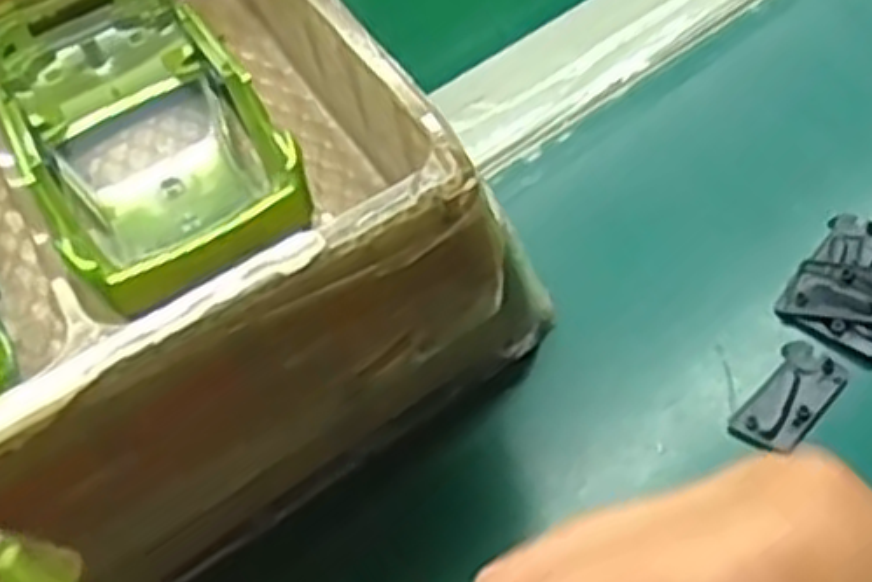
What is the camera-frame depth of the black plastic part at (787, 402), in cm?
31.5
